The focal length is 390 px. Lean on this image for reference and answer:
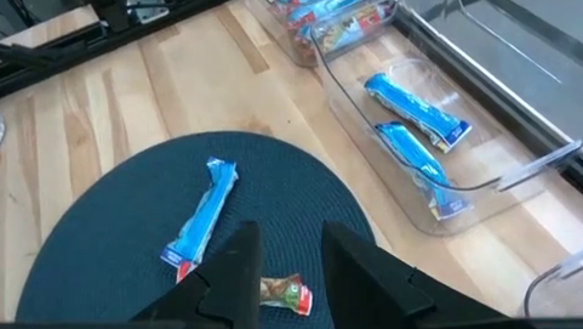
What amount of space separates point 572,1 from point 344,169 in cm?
193.1

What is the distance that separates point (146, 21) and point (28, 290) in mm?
450

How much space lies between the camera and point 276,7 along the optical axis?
60.0 cm

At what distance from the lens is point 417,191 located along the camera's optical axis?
41.6cm

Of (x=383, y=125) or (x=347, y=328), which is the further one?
(x=383, y=125)

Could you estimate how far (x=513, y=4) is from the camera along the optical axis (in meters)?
1.863

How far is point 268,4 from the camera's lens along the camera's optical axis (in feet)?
2.034

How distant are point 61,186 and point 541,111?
577 mm

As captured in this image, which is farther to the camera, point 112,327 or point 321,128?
point 321,128

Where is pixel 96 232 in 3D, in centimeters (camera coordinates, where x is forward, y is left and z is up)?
(43.7, 22.6, -7.8)

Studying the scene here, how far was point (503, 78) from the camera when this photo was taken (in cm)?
48.3

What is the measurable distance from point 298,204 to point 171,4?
17.80 inches

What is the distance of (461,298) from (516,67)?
0.506 meters

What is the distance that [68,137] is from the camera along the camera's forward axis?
53.9 centimetres

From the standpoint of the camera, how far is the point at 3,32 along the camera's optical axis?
1571 mm

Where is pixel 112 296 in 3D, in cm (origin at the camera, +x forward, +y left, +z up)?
(38.9, 18.5, -13.6)

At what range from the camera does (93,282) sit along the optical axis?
1.316 feet

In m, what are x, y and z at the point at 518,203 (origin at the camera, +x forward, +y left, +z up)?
(0.396, -0.218, -0.038)

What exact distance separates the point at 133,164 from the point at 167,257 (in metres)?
0.156

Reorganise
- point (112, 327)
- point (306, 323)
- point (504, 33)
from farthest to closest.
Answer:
point (504, 33)
point (306, 323)
point (112, 327)

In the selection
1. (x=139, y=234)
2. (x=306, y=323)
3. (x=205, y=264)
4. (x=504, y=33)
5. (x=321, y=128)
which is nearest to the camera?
(x=205, y=264)

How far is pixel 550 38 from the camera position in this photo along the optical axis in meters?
1.706

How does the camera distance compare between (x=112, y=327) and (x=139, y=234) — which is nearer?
(x=112, y=327)
